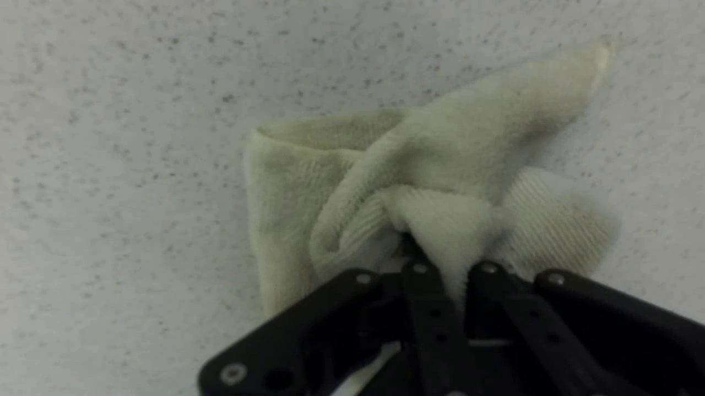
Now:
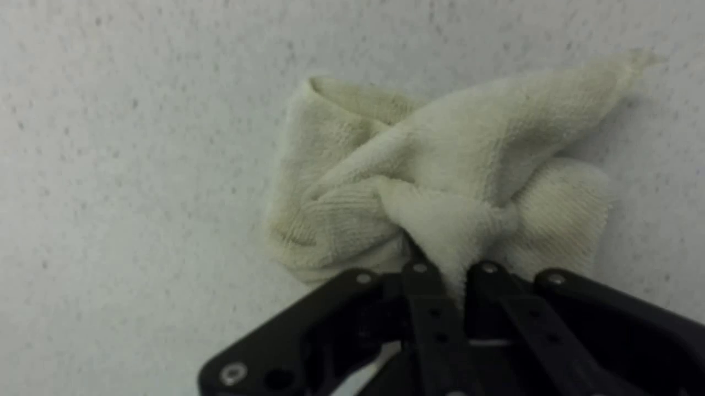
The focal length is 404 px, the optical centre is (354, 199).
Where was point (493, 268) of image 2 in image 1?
on the gripper
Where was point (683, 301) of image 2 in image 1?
out of view
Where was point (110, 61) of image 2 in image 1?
out of view
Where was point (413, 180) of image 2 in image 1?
moved
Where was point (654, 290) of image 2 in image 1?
out of view
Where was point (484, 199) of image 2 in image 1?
moved
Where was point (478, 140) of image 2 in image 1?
moved
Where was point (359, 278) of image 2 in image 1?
on the gripper
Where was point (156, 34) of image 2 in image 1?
out of view
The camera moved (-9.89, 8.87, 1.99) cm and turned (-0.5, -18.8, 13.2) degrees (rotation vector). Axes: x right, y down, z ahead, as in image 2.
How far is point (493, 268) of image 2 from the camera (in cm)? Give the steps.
Same point in image 1: it moves with the camera, so can't triangulate
Depth by eye ≈ 12.7 cm
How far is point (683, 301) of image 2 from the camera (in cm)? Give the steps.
Same point in image 1: out of view, so can't triangulate
Depth by eye ≈ 19.8 cm
